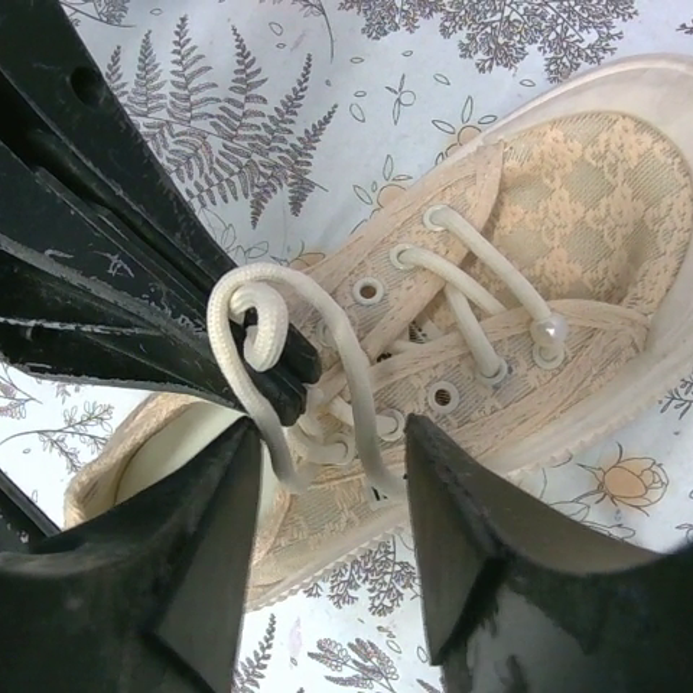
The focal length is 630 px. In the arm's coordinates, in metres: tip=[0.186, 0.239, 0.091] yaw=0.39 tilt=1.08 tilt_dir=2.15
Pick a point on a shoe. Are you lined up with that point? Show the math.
Shoe: at (591, 224)
Going straight down, the gripper lands at: (358, 433)
Gap right in the picture: about 0.063 m
Gap up in the picture: about 0.062 m
Picture right, in the arm's axes = (cos(yaw), sin(yaw)) = (cos(0.39), sin(0.39)) = (0.925, 0.380)
Picture up, in the arm's axes = (-sin(yaw), cos(yaw)) = (-0.380, 0.925)
Move = gap right * picture right + gap up * picture up = 0.063 * (0.925, 0.380) + 0.062 * (-0.380, 0.925) = (0.035, 0.081) m
New position = tip + move = (0.186, 0.239) + (0.035, 0.081) = (0.221, 0.320) m
Distance to move = sqrt(0.035^2 + 0.081^2) = 0.088 m
Lined up (within 0.02 m)? 0.088 >= 0.02, so no
